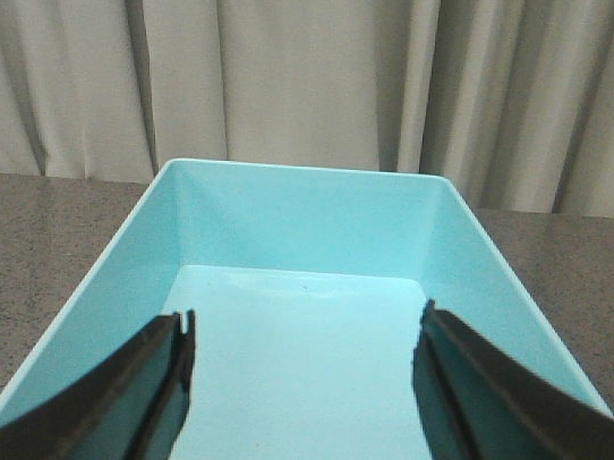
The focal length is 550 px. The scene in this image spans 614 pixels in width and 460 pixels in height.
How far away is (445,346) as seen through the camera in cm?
10.1

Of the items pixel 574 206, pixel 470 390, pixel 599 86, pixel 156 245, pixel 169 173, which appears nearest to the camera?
pixel 470 390

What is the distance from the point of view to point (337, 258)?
50.4cm

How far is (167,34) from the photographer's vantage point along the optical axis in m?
0.60

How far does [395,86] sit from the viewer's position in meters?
0.65

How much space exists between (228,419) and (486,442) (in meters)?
0.28

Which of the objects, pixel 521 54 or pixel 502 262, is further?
pixel 521 54

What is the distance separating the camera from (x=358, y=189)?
1.561 ft

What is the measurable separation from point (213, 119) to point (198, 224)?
0.20 m

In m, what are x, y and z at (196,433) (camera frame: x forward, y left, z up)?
(0.332, 0.065, -0.120)

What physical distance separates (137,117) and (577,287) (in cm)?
50.5

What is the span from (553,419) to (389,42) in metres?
0.60

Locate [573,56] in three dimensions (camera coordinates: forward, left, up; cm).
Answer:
(61.7, -29.4, 19.2)

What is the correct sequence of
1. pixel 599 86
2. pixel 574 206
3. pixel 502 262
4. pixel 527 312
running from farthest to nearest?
pixel 574 206 > pixel 599 86 > pixel 502 262 > pixel 527 312

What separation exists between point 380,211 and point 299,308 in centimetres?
11.0

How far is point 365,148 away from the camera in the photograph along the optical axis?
2.162 ft

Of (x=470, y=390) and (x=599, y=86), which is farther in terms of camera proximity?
(x=599, y=86)

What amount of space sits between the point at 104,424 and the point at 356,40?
0.58 meters

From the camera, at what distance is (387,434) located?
1.126 feet

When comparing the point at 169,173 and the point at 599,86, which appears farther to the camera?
the point at 599,86

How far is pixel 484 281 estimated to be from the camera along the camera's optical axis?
0.36 m

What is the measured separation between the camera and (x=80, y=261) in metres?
0.51

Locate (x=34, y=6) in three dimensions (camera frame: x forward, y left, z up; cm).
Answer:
(59.8, 29.5, 24.2)
